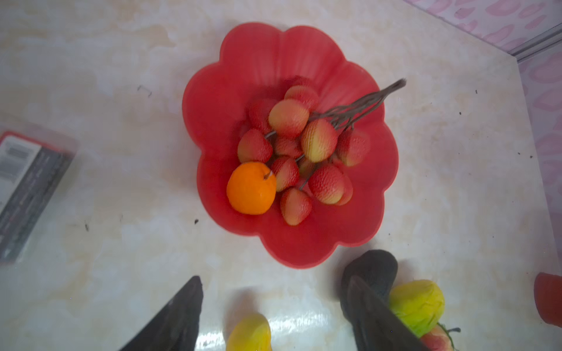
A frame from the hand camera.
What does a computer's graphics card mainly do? It produces the images that are shown on the screen.
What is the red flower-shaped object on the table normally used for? Holding fruit or snacks
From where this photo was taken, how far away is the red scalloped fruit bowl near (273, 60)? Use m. Approx. 0.238 meters.
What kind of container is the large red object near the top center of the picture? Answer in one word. Bowl
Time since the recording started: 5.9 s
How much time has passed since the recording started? 5.9 s
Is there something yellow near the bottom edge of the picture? Yes, there is a yellow object near the bottom edge.
